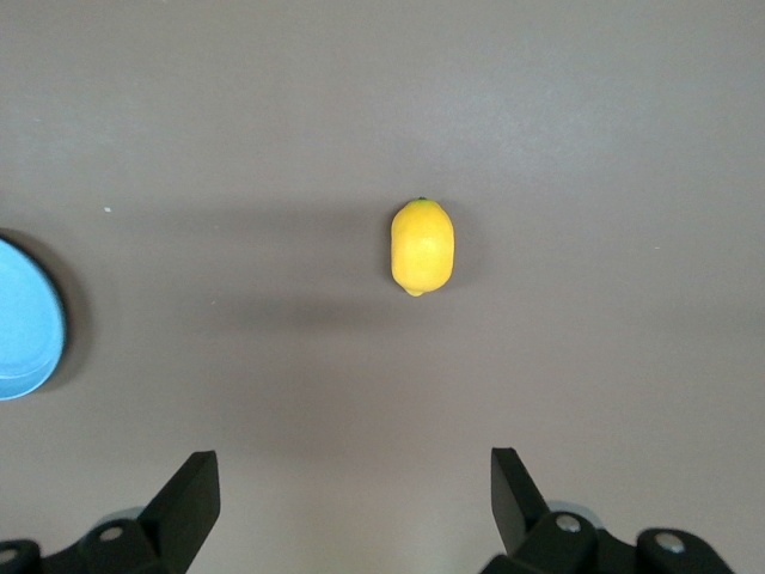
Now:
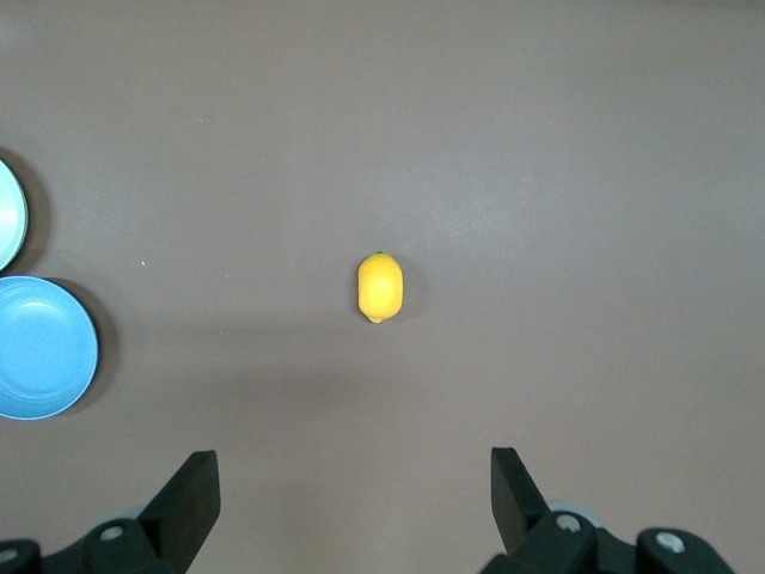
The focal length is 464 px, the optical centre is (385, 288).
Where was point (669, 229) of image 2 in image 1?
out of view
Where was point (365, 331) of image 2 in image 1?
[400, 304]
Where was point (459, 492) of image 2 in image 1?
hidden
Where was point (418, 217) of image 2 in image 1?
[479, 145]
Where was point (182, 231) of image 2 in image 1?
[153, 165]
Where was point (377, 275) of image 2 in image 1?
[417, 234]
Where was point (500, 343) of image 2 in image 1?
[582, 323]
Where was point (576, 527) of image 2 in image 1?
on the gripper
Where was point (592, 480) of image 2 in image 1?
[687, 495]
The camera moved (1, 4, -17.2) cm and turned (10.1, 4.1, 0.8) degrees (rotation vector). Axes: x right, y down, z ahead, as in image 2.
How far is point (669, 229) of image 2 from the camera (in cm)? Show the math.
Match in image 1: out of view, so can't triangulate
Depth ≈ 62.8 cm
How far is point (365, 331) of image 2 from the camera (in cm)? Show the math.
Match in image 1: (400, 304)
Lens distortion: small
Corrected for the turn = (400, 304) rotated by (-10.1, -4.1, -0.8) degrees = (367, 387)
Parallax in y = 387 − 331 = 56 px
Pixels from centre = 387 − 288 = 99 px
Depth = (focal length × move down − pixels from centre × move ahead) ÷ parallax = (464 × 4 − 99 × (-17.2)) ÷ 56 = (1856 − (-1702.8)) ÷ 56 = 3558.8 ÷ 56 = 63.6 cm
